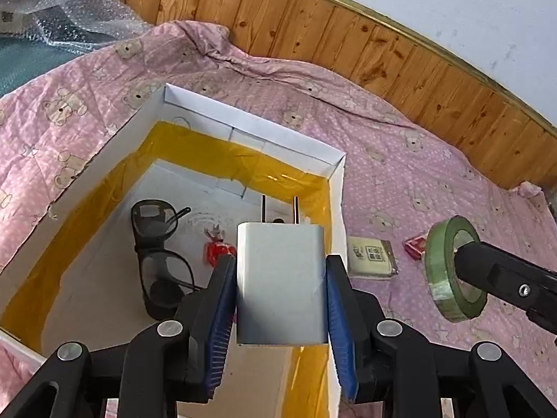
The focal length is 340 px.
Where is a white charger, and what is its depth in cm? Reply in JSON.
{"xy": [279, 264], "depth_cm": 10.9}
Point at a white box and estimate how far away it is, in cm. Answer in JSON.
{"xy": [258, 413], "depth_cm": 24.9}
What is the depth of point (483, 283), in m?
0.125
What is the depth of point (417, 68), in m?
0.661
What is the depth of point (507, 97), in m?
0.649
